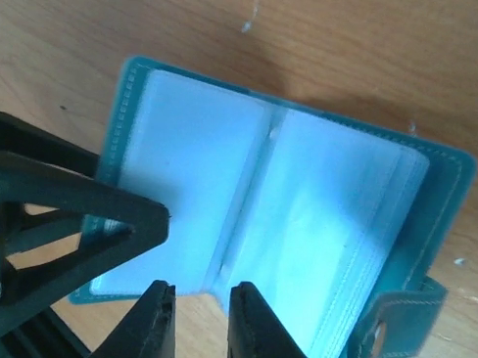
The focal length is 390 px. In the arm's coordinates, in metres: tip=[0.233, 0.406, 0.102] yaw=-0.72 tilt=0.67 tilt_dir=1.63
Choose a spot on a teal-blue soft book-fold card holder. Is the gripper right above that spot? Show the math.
Teal-blue soft book-fold card holder: at (328, 209)
Where the gripper would land: (289, 242)
Offset right in the picture ≈ 0.017 m
Offset up in the picture ≈ 0.015 m
Picture right, in the arm's axes = (cos(yaw), sin(yaw)) = (cos(-0.72), sin(-0.72)) = (0.752, -0.659)
Picture up, in the arm's axes = (-sin(yaw), cos(yaw)) = (0.659, 0.752)
Move = offset right × picture right + offset up × picture up = 0.017 × (0.752, -0.659) + 0.015 × (0.659, 0.752) = (0.023, 0.000) m
New position = tip + move = (0.233, 0.406) + (0.023, 0.000) = (0.256, 0.406) m
Length of the move = √(0.023² + 0.000²) = 0.023 m
Lined up (within 0.02 m)? 0.023 ≥ 0.02, so no
